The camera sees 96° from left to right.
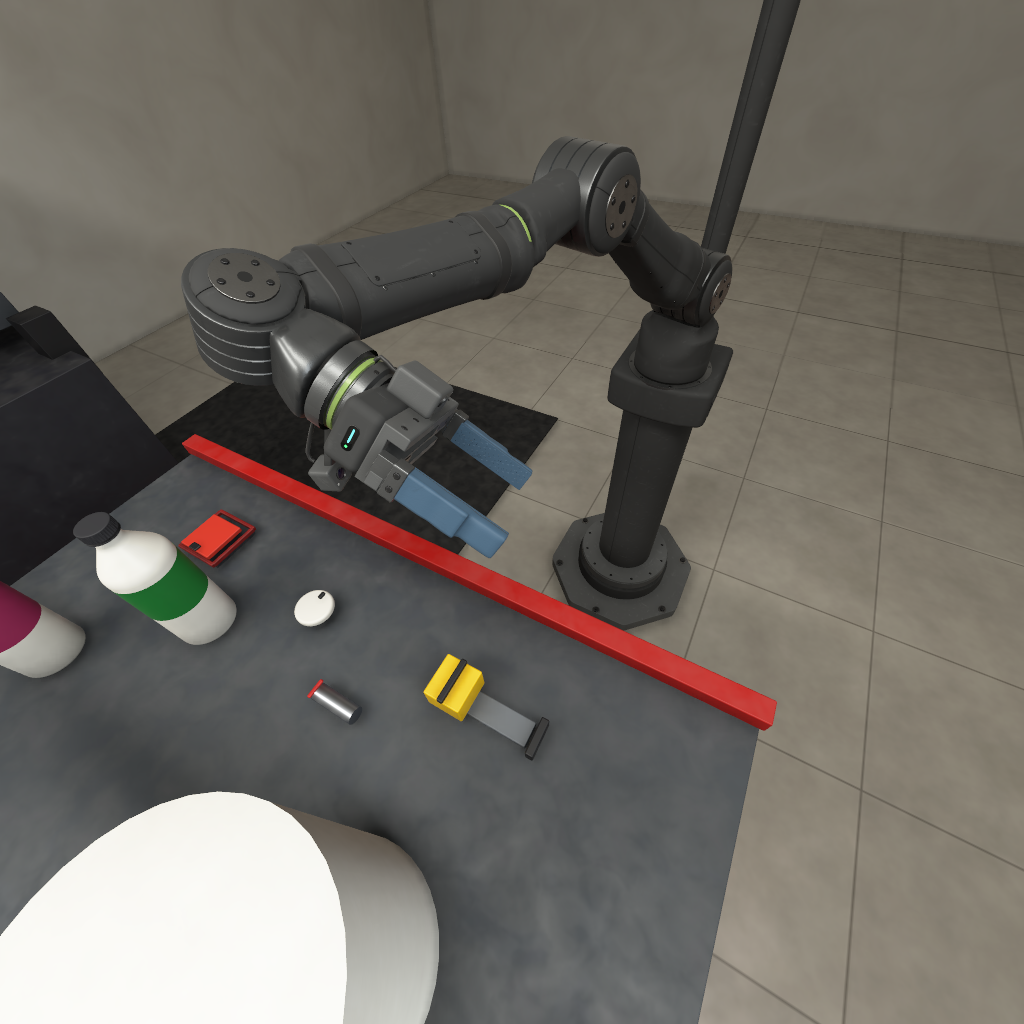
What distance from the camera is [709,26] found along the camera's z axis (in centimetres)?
311.1

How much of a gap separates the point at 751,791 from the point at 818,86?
13.966 feet

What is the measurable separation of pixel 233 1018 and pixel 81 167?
11.825ft

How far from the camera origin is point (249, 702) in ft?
1.857

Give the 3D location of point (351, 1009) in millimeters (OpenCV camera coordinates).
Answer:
(-77, 239, 221)

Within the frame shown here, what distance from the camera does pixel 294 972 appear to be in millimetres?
217

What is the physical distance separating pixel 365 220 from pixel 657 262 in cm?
421.5

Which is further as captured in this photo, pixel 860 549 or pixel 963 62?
pixel 963 62

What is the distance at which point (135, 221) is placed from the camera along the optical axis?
103.52 inches

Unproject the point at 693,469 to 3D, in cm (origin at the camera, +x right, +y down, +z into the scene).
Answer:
(77.0, -18.0, 195.2)

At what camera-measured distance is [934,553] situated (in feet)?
5.391

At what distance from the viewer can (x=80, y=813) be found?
49.9 cm

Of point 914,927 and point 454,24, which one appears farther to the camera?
point 454,24

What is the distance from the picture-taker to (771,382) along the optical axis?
2.303 meters

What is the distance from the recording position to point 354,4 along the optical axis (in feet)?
10.734

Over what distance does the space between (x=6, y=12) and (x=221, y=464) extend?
2924 millimetres

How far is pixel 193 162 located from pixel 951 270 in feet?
15.666

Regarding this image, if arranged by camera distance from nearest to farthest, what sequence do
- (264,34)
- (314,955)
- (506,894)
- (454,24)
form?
(314,955), (506,894), (264,34), (454,24)

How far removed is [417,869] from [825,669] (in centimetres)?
142.7

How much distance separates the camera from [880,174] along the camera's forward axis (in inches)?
126.11

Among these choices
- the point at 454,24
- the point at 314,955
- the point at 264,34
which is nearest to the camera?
the point at 314,955

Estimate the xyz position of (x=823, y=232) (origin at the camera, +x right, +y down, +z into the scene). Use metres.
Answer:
(2.304, -2.067, 3.401)

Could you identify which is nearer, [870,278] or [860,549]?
[860,549]
